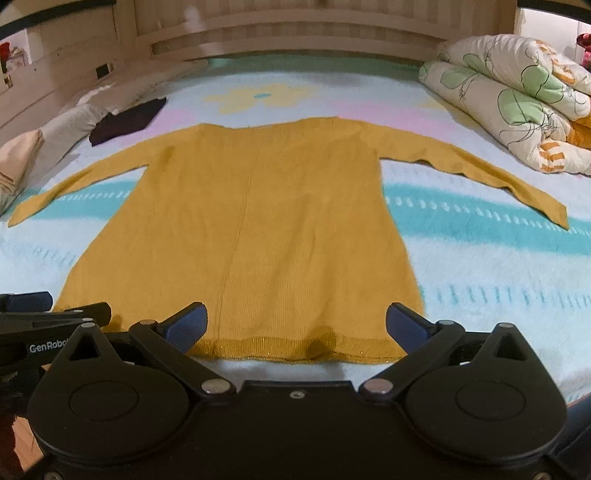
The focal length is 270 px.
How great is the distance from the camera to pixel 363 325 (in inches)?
7.81

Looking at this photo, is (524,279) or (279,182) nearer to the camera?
(524,279)

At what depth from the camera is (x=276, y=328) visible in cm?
20.0

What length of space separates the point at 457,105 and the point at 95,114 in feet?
3.419

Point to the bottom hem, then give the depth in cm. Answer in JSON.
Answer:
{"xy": [295, 349], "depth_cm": 18.9}

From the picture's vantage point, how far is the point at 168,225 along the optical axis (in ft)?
0.954

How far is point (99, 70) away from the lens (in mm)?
769

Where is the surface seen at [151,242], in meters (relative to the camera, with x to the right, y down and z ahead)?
(-0.162, -0.002, 0.271)

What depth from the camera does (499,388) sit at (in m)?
0.045

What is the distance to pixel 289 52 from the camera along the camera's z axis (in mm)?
993

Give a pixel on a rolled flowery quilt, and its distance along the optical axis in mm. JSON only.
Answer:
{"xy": [517, 107], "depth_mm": 368}

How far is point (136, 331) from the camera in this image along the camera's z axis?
78mm

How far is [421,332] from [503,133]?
1.839 ft

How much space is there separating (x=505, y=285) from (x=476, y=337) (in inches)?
7.96

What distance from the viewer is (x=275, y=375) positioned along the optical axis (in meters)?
0.179

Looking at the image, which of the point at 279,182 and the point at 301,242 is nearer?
the point at 301,242

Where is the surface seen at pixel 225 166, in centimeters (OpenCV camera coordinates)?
(-10.6, -11.2, 37.9)

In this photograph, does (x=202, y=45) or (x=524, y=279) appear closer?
(x=524, y=279)

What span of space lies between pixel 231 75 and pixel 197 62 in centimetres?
34.2
